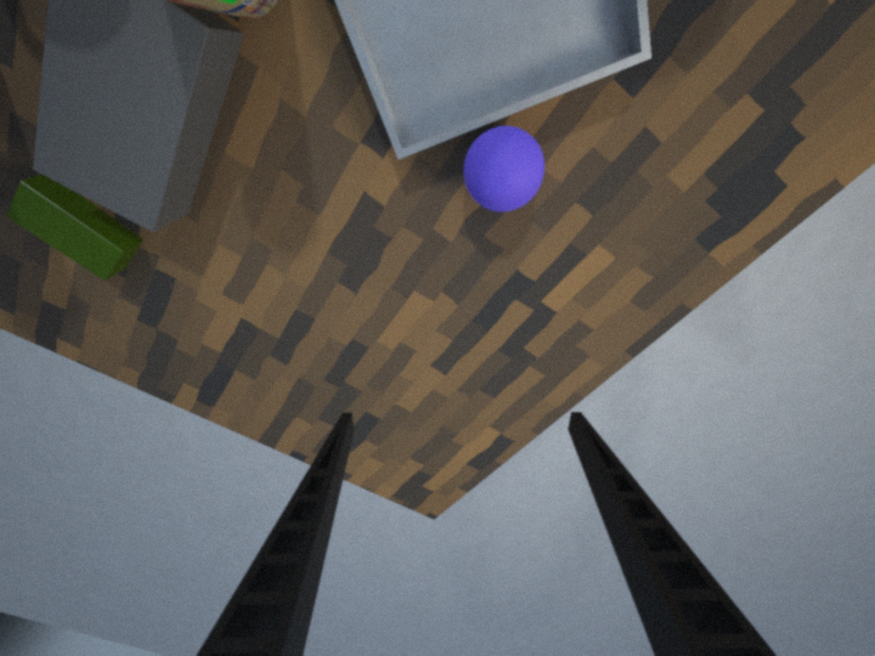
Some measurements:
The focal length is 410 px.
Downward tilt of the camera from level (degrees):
57°
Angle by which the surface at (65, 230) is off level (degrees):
0°
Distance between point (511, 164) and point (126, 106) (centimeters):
24cm
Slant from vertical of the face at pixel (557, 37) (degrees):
90°
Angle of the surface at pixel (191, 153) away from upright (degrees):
0°
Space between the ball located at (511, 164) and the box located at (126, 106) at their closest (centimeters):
16cm
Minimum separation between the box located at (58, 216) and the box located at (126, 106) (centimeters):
3cm
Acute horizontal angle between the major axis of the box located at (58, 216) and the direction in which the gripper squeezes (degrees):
45°
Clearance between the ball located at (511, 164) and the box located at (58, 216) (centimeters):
28cm
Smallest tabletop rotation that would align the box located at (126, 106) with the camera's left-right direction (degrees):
57°
